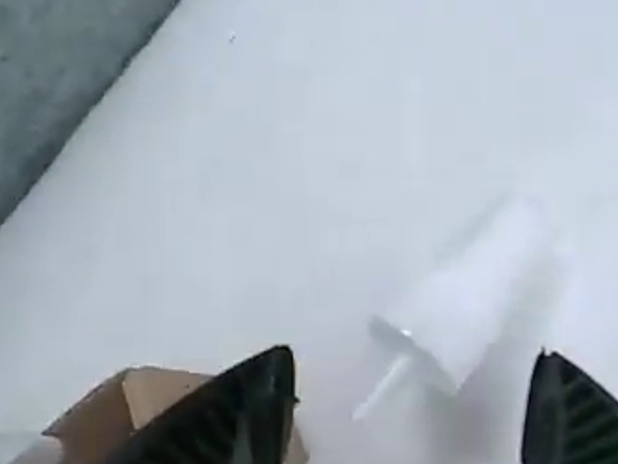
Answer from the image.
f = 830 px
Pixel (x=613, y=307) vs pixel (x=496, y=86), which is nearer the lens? pixel (x=613, y=307)
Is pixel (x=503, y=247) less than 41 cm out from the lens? yes
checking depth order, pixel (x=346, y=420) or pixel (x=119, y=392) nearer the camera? pixel (x=119, y=392)
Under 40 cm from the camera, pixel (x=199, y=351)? yes
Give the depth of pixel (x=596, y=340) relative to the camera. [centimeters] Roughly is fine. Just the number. 17
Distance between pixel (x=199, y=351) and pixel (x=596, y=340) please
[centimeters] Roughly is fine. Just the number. 13
